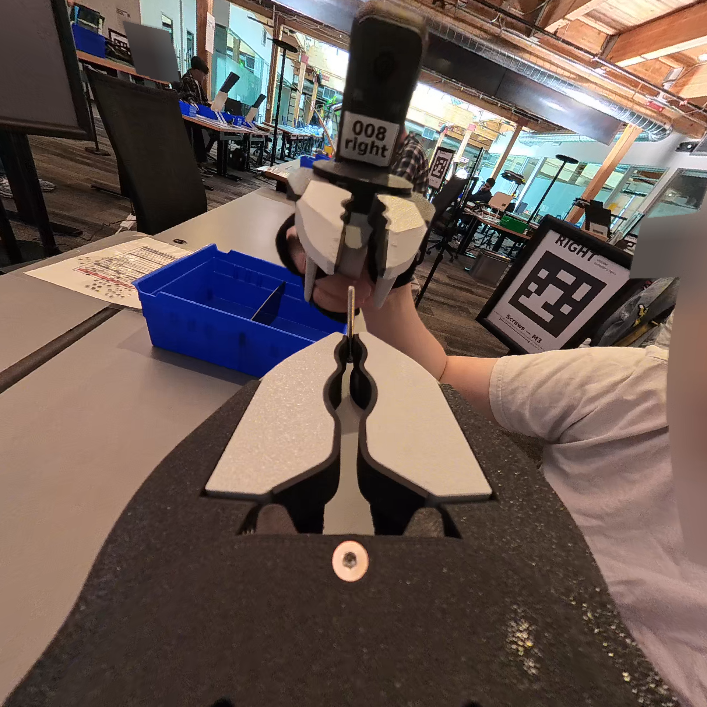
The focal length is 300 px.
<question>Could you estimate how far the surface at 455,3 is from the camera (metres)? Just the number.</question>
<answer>4.262</answer>
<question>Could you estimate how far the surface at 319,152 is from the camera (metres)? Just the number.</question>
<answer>4.389</answer>
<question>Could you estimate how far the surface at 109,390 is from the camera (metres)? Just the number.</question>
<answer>0.359</answer>
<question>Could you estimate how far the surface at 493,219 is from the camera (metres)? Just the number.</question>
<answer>4.443</answer>
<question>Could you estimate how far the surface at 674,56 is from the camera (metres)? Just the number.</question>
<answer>4.372</answer>
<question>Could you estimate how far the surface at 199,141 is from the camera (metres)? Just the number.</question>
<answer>3.858</answer>
